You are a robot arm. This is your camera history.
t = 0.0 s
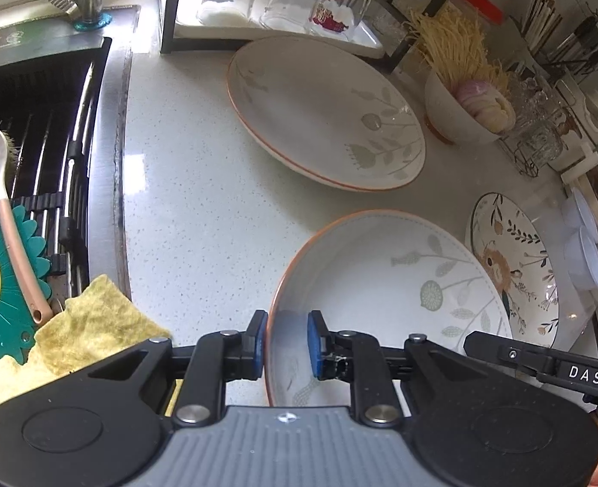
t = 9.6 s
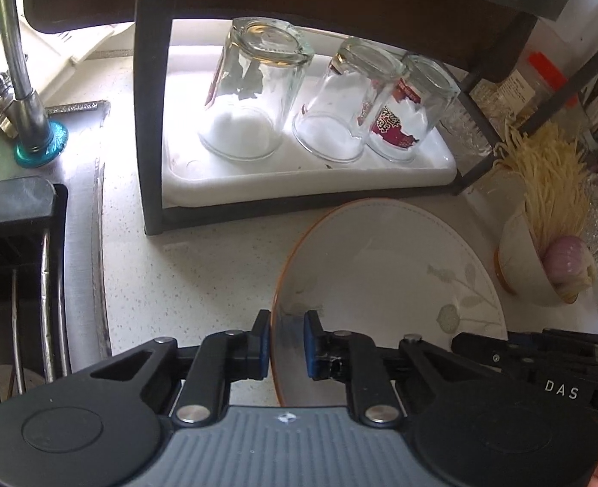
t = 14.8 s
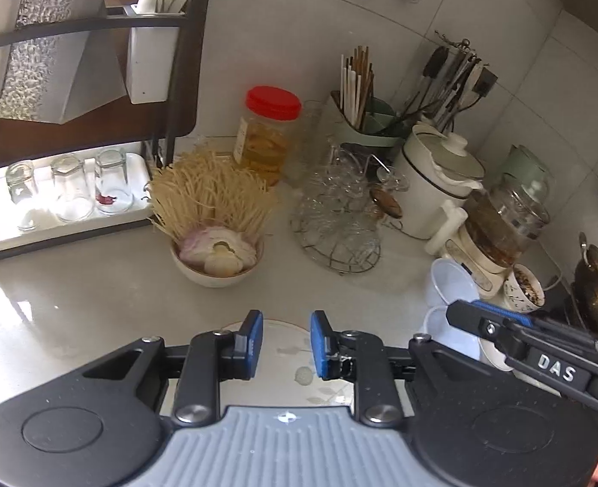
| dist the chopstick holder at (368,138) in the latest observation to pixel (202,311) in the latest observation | 42.9 centimetres |
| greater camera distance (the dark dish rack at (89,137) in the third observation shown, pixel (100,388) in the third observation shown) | the dark dish rack at (89,137) in the third observation shown |
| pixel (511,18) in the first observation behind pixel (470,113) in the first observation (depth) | 12.8 centimetres |
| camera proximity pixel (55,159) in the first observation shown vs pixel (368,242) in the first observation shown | pixel (368,242) in the first observation shown |
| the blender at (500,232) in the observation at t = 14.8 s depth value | 56.6 centimetres |
